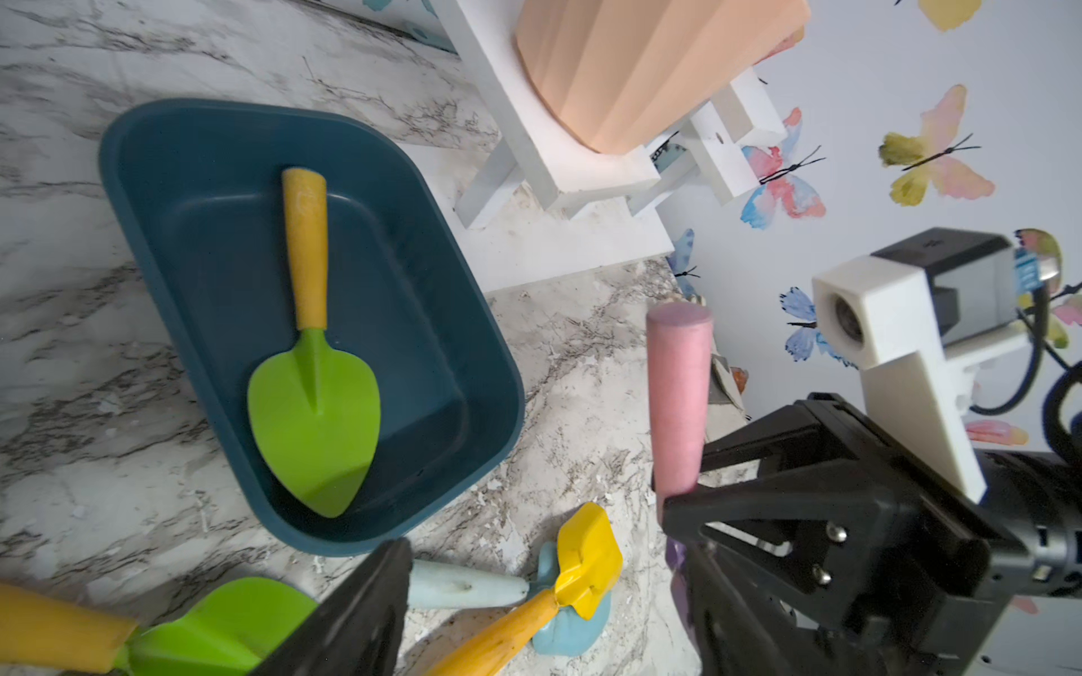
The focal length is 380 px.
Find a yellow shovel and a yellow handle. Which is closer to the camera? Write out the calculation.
Yellow shovel: at (588, 550), depth ≈ 31.1 cm
Yellow handle: at (302, 184), depth ≈ 25.0 cm
Depths: 25.0 < 31.1
Closer to the camera: yellow handle
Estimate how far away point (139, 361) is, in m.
0.203
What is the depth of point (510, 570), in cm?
29.3
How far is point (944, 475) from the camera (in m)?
0.132
